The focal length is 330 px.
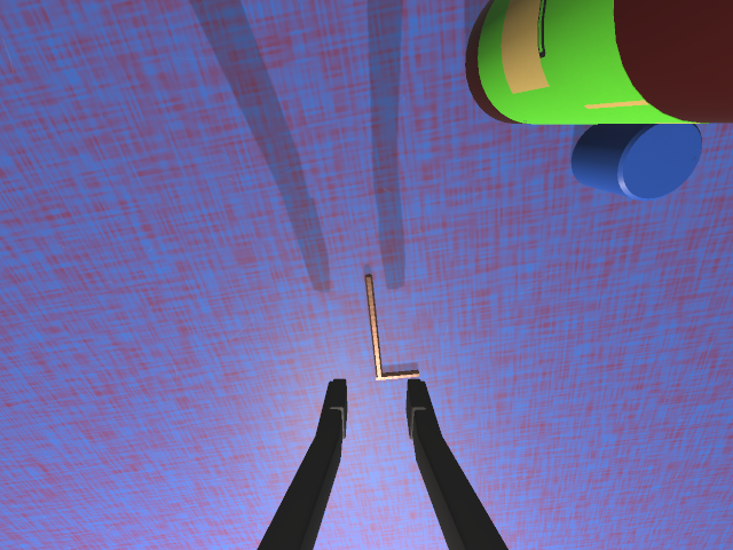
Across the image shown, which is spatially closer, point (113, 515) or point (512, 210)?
point (512, 210)

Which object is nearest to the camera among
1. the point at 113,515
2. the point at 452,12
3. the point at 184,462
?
the point at 452,12

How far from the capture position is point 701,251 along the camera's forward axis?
0.521 feet

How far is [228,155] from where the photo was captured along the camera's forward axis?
137 mm

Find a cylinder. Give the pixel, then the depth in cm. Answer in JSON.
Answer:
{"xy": [637, 158], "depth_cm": 11.2}

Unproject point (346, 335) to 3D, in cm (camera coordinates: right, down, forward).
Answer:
(-1.1, 3.2, 17.6)

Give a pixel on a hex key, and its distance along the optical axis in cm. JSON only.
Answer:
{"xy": [376, 337], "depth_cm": 17.2}

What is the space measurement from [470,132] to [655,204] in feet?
0.308

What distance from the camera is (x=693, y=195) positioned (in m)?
0.147

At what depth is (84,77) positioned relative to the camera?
0.124 m

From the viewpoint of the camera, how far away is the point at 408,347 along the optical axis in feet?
0.590

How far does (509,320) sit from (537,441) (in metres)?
0.100

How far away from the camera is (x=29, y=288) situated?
161 mm

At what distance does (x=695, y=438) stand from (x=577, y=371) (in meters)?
0.110

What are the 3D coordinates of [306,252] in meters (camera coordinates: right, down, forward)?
(-0.029, -0.011, 0.155)

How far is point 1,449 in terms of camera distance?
20.8 cm

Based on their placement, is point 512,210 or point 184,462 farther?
point 184,462

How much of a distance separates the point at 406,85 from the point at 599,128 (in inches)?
3.05

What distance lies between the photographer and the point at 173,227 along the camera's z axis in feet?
0.490
